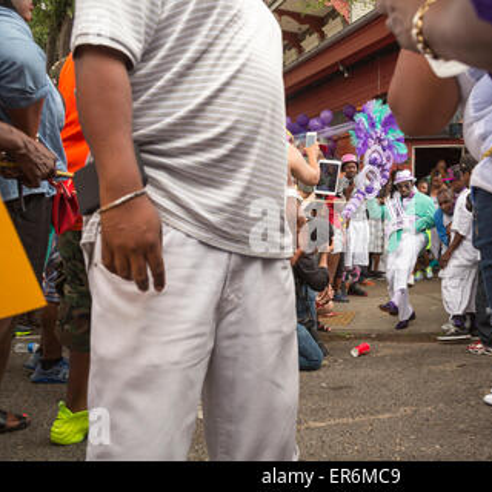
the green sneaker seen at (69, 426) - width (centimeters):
12.3
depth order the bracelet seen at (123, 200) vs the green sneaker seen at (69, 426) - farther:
green sneaker
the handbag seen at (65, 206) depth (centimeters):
268.0
